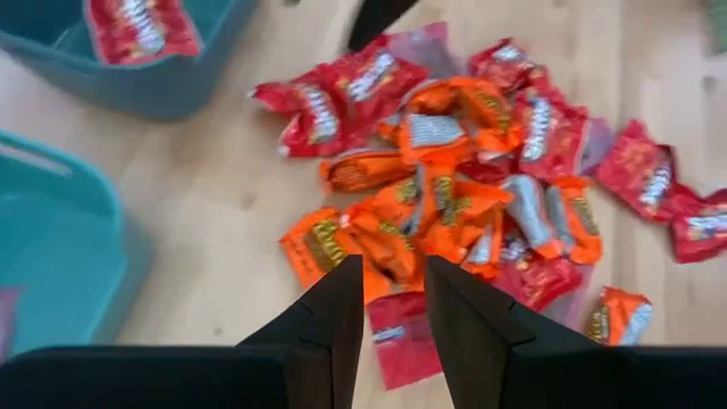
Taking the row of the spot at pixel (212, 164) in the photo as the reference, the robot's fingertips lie below it.
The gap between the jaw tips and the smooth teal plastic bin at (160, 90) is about 8.1 inches.
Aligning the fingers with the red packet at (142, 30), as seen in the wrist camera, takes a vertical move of 3.5 inches up.
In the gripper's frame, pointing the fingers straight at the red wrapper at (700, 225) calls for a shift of 10.5 inches right and 2.4 inches down.
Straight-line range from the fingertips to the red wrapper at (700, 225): 13.0 inches.
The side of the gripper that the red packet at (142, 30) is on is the left.
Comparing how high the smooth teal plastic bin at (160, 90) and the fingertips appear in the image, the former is higher.
